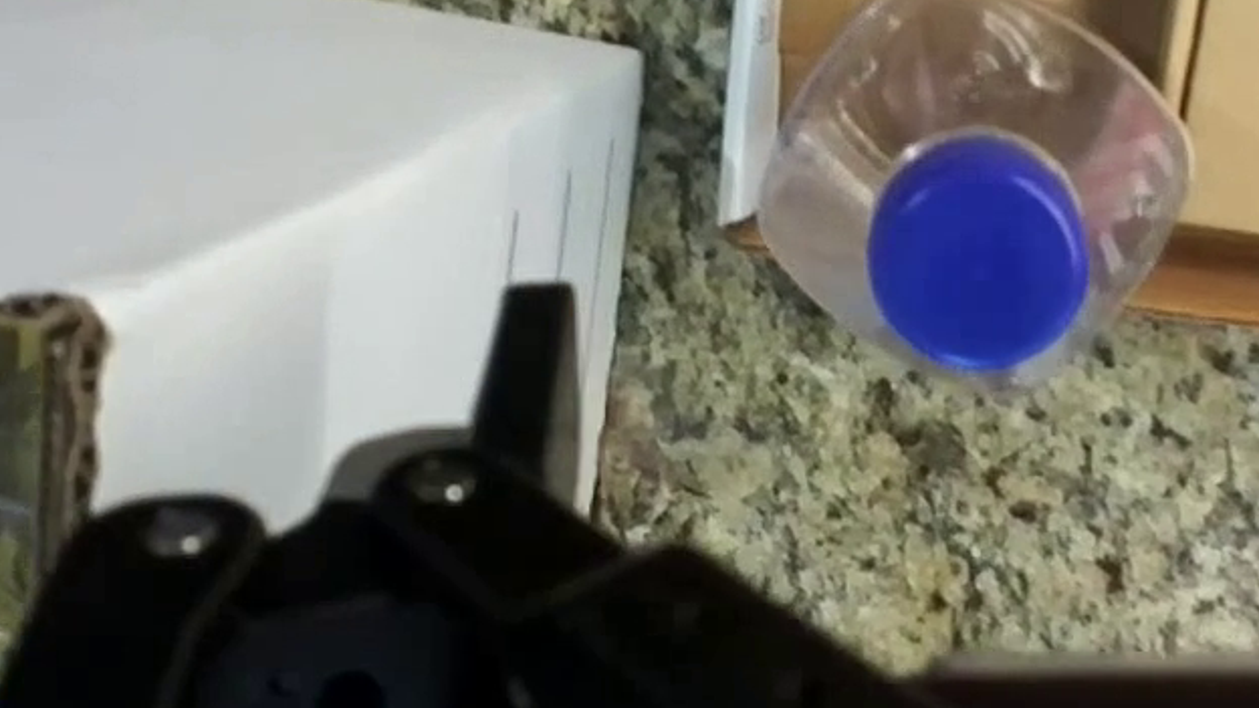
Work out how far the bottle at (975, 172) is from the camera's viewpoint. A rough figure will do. 200 mm
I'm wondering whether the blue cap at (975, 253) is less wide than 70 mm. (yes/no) yes
